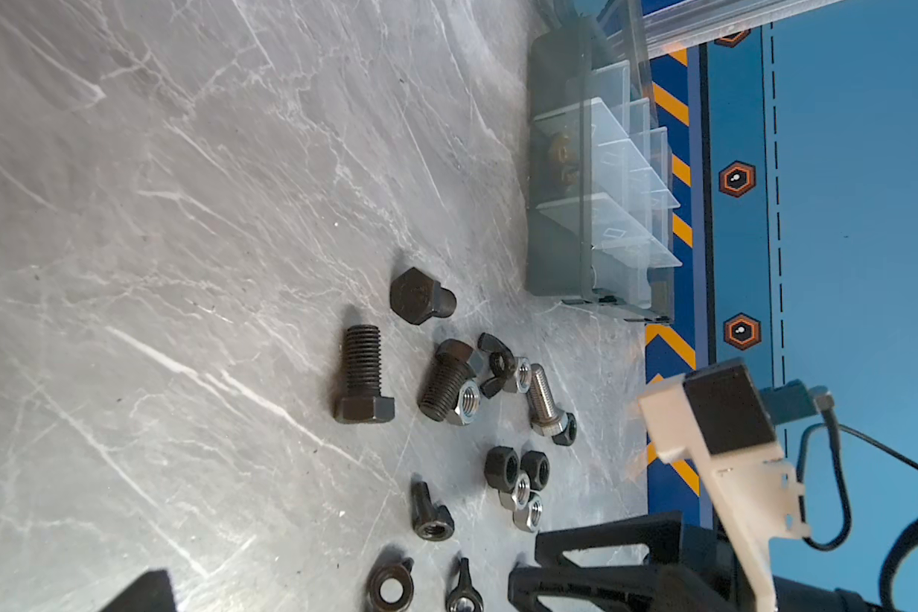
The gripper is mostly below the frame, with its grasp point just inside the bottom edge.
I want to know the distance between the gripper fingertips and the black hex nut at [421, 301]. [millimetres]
161 mm.
